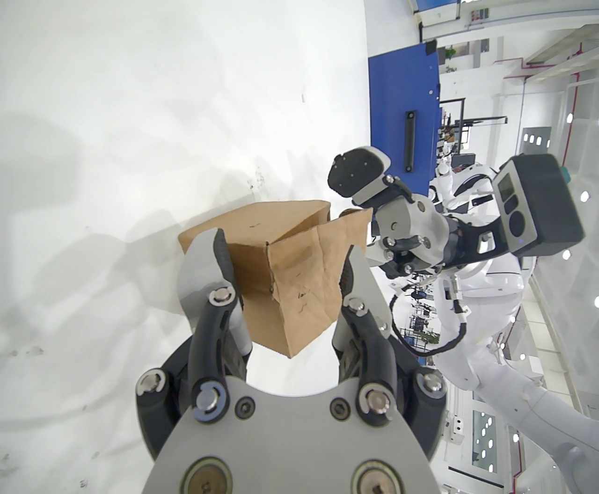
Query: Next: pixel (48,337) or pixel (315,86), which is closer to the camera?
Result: Pixel (48,337)
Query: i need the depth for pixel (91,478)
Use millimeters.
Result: About 117 mm
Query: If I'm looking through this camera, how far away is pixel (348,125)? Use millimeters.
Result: About 391 mm
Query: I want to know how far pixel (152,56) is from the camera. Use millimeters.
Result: About 125 mm
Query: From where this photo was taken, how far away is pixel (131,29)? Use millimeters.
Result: About 113 mm
